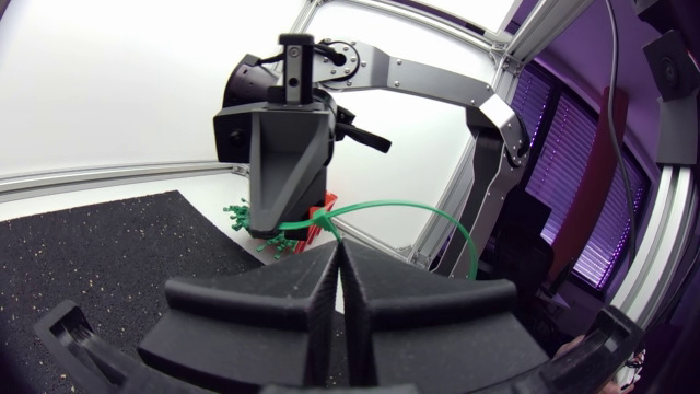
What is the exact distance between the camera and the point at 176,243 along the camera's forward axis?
379mm

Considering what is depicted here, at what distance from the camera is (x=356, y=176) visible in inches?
31.72

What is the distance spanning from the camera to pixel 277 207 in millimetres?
108

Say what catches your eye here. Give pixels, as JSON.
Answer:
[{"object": "red box", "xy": [328, 205]}, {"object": "cable tie", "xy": [439, 213]}]

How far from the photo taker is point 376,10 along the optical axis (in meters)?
0.726

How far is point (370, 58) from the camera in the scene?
222 mm

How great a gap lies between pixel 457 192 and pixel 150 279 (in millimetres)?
760

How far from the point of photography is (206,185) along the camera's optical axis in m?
0.670

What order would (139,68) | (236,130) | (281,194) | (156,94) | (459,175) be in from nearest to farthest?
(281,194), (236,130), (139,68), (156,94), (459,175)

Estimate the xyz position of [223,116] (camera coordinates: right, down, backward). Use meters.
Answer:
(-0.093, -0.050, -0.180)

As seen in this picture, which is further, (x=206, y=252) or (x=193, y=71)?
(x=193, y=71)

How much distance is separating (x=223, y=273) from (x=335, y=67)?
37.5 cm

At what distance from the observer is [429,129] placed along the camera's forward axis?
72.3 cm

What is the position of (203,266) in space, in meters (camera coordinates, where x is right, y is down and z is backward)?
(-0.238, 0.154, -0.370)

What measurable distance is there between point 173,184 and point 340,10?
0.807 m

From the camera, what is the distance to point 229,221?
21.92 inches

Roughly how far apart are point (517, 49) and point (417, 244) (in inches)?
26.42

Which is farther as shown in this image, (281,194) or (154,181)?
(154,181)
